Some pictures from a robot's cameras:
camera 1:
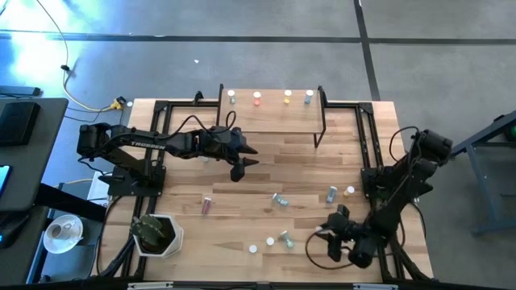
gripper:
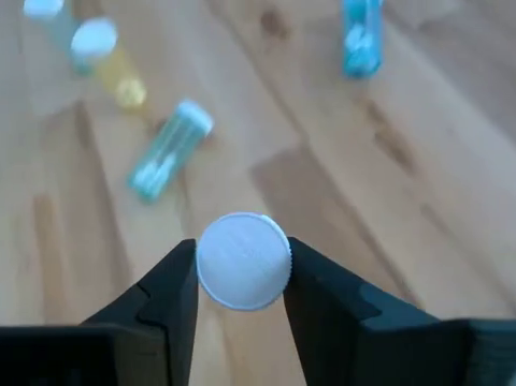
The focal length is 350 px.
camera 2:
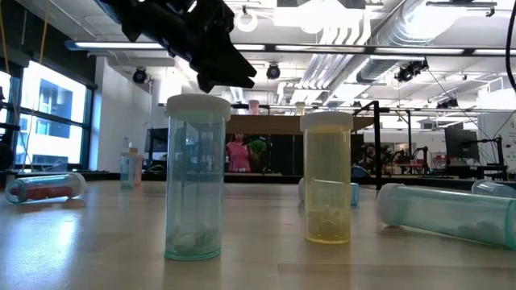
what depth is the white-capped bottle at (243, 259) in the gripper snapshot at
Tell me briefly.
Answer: The depth is 9.1 centimetres.
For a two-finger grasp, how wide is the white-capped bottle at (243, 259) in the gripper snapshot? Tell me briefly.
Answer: I'd put it at 2.5 centimetres.
